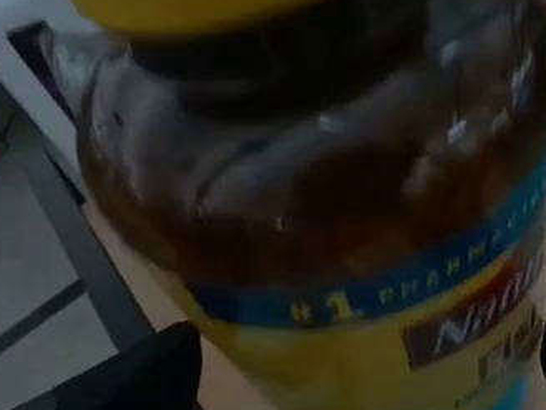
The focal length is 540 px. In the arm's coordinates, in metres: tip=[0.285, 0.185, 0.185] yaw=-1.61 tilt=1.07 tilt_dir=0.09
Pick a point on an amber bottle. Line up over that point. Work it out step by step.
Amber bottle: pixel (337, 234)
Going straight down, the gripper lands at: (374, 347)
Gap right in the picture ≈ 0.003 m
Gap up in the picture ≈ -0.015 m, after correcting for the viewing angle (in raw pixels, the point is above the landing spot)
Picture right, in the arm's axes = (cos(yaw), sin(yaw)) = (cos(-1.61), sin(-1.61)) = (-0.039, -0.999)
Picture up, in the arm's axes = (-sin(yaw), cos(yaw)) = (0.999, -0.039)
Move = gap right × picture right + gap up × picture up = 0.003 × (-0.039, -0.999) + (-0.015) × (0.999, -0.039) = (-0.015, -0.002) m
New position = tip + move = (0.285, 0.185) + (-0.015, -0.002) = (0.270, 0.183) m
Distance to move = √((-0.015)² + (-0.002)²) = 0.015 m
Lined up already (within 0.02 m)? 0.015 < 0.02, so yes
